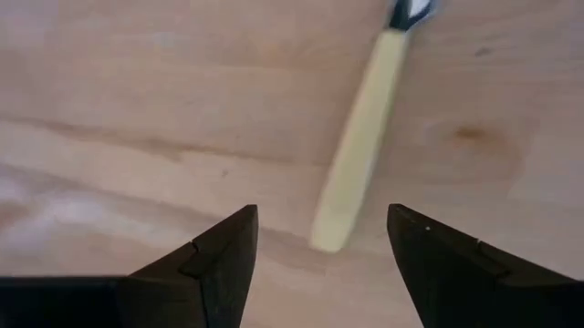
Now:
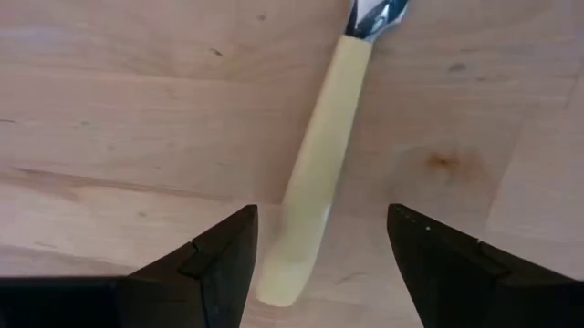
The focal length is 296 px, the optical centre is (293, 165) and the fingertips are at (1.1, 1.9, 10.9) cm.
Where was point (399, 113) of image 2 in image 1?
[432, 92]
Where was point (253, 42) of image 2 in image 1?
[315, 35]
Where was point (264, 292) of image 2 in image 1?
[315, 240]
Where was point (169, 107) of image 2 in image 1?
[251, 90]
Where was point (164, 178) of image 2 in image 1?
[244, 144]
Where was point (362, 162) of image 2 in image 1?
[401, 134]
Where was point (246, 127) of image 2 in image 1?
[308, 104]
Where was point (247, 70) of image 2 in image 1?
[310, 58]
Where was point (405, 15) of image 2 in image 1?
[437, 9]
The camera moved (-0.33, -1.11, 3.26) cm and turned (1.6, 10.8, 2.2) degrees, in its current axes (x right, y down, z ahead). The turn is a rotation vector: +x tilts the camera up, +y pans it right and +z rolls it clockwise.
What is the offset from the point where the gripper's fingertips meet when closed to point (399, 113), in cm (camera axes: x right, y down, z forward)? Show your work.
Match in image 1: (432, 92)
Lens distortion: small
Without the rotation = (432, 92) rotated by (-1.6, -10.8, -2.2) degrees = (366, 101)
Parallax in x = 366 − 399 = -33 px
Pixels from centre = 366 − 293 = 73 px
Depth = (focal length × move right − pixels from centre × move ahead) ÷ parallax = (296 × (-0.33) − 73 × 3.26) ÷ (-33) = (-97.68 − 237.98) ÷ (-33) = -335.66 ÷ (-33) = 10.2 cm
Right of the camera = (x − centre x) × depth ÷ focal length = (399 − 293) × 10.2 ÷ 296 = 3.7 cm
Down from the camera = (y − centre y) × depth ÷ focal length = (113 − 165) × 10.2 ÷ 296 = -1.8 cm
From the fingertips = (right, down, depth) − fingertips = (3.7, -1.8, 10.2) − (1.1, 1.9, 10.9) = (2.6, -3.7, -0.7) cm
Between the fingers? no
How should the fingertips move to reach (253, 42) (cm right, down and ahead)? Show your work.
Match in image 1: (315, 35)
Lens distortion: small
Without the rotation = (315, 35) rotated by (-1.6, -10.8, -2.2) degrees = (254, 44)
Parallax in y = 44 − 42 = 2 px, too small to triangulate
Depth by eye ≈ 10.2 cm
Right of the camera = (x − centre x) × depth ÷ focal length = (253 − 293) × 10.2 ÷ 296 = -1.4 cm
Down from the camera = (y − centre y) × depth ÷ focal length = (42 − 165) × 10.2 ÷ 296 = -4.2 cm
From the fingertips = (right, down, depth) − fingertips = (-1.4, -4.2, 10.2) − (1.1, 1.9, 10.9) = (-2.5, -6.1, -0.7) cm
Between the fingers? no
